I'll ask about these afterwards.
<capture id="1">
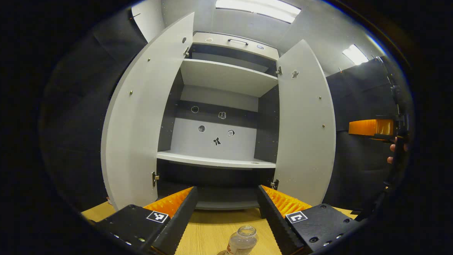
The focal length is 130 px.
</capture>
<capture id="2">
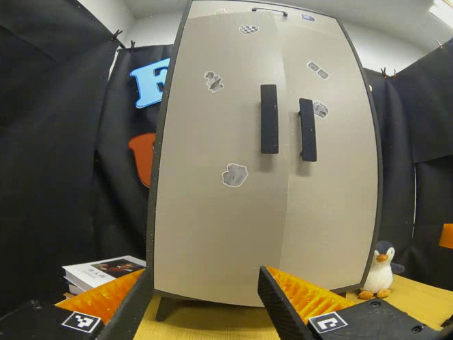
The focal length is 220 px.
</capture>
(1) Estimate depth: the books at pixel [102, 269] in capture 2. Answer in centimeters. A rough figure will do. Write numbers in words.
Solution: Fifty-two centimetres.
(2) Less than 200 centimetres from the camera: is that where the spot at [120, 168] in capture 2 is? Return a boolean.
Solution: True
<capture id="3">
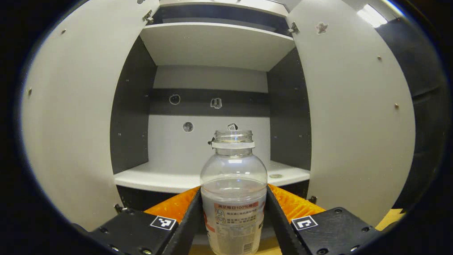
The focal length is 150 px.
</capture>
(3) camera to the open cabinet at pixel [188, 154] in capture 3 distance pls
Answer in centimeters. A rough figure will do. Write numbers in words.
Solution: Fifty-two centimetres.
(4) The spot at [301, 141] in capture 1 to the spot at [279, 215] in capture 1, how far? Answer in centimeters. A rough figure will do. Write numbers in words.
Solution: Thirty-four centimetres.
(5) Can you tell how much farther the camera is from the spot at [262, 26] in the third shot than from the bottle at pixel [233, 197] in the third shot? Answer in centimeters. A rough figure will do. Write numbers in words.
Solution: Thirty-two centimetres.
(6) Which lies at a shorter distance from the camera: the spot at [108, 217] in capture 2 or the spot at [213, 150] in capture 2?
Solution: The spot at [213, 150] in capture 2.
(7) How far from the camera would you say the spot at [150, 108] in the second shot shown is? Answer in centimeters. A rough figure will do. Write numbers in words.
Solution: Ninety-two centimetres.
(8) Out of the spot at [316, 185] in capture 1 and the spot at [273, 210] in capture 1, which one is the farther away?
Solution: The spot at [316, 185] in capture 1.
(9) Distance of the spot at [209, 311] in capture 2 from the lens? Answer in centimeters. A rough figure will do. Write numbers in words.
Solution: Fifty-one centimetres.
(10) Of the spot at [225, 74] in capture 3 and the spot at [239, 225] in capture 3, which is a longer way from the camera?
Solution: The spot at [225, 74] in capture 3.
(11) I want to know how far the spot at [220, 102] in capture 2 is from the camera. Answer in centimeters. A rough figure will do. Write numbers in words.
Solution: Forty-two centimetres.
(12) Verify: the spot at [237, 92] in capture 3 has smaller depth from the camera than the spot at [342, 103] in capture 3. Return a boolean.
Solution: False
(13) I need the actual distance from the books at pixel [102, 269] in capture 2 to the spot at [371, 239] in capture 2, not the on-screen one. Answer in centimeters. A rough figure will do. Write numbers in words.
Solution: Seventy-three centimetres.
